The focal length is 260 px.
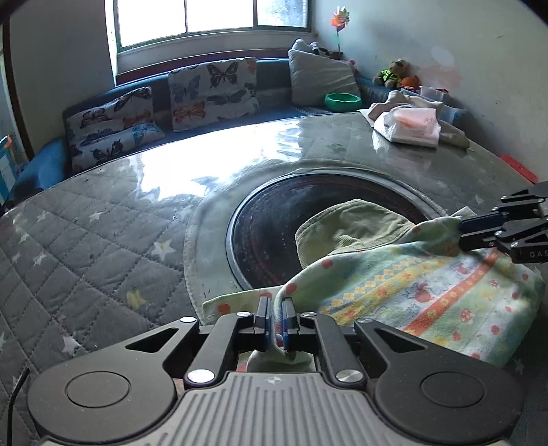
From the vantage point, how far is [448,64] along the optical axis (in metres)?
1.17

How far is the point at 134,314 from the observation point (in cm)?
18.0

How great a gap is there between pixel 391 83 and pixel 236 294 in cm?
213.9

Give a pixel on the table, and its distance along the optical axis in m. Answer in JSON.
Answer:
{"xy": [85, 240], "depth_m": 0.244}

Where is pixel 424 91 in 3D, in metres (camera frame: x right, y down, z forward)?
(0.994, -1.001, 1.275)

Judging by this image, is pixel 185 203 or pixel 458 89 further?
pixel 458 89

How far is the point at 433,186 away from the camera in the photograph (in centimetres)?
32.4

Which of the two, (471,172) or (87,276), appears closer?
(87,276)

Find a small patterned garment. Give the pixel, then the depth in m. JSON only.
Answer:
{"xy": [427, 292], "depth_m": 0.159}

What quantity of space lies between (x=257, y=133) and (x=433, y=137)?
0.35 metres

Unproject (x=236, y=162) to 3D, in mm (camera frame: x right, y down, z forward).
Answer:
(-58, -116, 362)

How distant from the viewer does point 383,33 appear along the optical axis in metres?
1.50

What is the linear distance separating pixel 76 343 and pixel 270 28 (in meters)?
2.97

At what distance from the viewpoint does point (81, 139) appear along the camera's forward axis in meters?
1.13

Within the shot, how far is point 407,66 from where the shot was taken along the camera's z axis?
1495 mm

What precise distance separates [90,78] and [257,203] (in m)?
1.83

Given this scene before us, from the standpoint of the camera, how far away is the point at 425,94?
1.28m

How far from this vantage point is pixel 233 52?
1.76 metres

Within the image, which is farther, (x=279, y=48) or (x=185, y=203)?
(x=279, y=48)
